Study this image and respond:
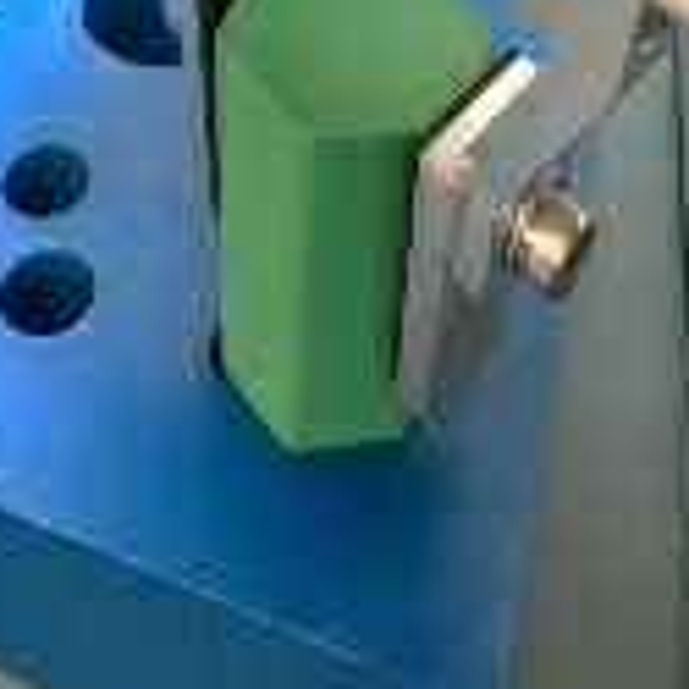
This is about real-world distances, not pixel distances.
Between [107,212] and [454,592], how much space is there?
95 mm

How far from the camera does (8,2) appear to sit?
0.714 ft

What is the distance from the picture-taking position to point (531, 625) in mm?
193

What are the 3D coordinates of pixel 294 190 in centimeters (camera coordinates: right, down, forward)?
(-0.7, -1.6, 12.3)

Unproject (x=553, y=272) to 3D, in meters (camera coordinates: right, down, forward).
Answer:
(0.027, -0.007, 0.115)

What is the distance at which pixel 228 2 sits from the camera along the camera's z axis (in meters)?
0.137

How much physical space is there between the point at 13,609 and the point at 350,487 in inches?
2.62

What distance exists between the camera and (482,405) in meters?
0.166

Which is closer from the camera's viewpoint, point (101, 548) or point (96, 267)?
point (101, 548)

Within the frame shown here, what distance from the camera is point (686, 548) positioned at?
208mm

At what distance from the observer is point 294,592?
140mm

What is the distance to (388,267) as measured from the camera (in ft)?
0.431

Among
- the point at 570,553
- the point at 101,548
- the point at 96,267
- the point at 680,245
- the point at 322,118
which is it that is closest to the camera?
the point at 322,118

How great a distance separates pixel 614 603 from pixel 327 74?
122mm

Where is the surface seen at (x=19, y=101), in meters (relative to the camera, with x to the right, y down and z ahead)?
(-0.075, -0.042, 0.197)

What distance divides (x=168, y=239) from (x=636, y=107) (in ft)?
0.632

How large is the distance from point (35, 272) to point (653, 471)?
153 millimetres

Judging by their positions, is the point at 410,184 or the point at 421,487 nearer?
the point at 410,184

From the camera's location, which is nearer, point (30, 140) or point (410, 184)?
point (410, 184)

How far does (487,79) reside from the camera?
0.125m

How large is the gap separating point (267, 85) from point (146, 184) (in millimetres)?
73

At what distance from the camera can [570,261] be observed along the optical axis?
11.5 cm

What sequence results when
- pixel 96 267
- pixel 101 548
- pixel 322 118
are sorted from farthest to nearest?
pixel 96 267 → pixel 101 548 → pixel 322 118
